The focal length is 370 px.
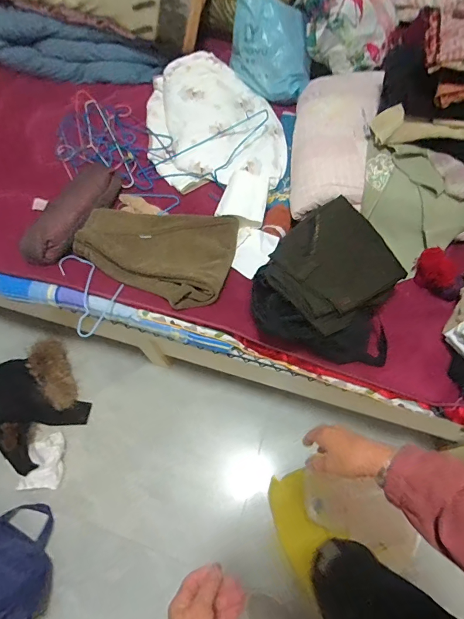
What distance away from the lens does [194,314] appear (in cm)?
93.6

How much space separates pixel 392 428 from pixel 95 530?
37.93 inches

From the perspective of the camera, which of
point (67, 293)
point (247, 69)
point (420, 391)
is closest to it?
point (420, 391)

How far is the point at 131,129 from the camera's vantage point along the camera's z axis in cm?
125.1

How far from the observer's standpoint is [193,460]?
1.216 m

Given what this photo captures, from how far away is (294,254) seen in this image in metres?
0.849

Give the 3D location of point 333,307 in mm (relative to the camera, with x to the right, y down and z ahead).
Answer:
(216, -4, 795)

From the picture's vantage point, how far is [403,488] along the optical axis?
1.439 feet

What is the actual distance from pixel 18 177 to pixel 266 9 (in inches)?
37.17

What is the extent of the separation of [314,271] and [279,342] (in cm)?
18.1

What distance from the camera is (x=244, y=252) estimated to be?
103.2cm

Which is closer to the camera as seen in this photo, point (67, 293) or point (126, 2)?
point (67, 293)

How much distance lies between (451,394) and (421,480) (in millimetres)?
499

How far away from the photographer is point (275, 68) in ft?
3.925

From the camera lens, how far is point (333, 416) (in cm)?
123.1

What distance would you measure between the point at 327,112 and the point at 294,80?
23.1 cm

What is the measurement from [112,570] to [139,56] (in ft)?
5.455

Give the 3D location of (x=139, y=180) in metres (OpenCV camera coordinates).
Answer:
(-0.287, -0.397, 1.157)

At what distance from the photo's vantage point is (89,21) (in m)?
1.237

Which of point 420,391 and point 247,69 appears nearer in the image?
point 420,391

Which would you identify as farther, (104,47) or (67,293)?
(104,47)

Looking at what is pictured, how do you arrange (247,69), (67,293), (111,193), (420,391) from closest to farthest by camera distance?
(420,391) < (67,293) < (111,193) < (247,69)

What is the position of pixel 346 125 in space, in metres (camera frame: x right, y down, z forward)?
(0.318, -0.510, 1.040)
